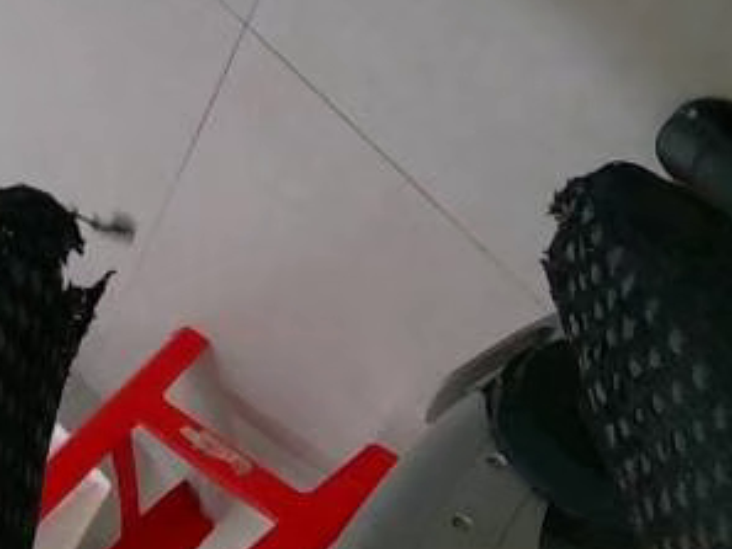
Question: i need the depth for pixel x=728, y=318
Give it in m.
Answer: About 0.076 metres

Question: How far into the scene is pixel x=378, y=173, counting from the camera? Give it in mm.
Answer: About 863 millimetres

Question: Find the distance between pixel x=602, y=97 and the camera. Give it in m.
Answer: About 0.710 metres

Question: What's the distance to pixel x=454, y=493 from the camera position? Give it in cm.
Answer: About 35.6 centimetres

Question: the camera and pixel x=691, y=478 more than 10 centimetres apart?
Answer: Nope

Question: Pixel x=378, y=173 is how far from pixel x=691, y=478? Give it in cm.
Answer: About 79.2 centimetres

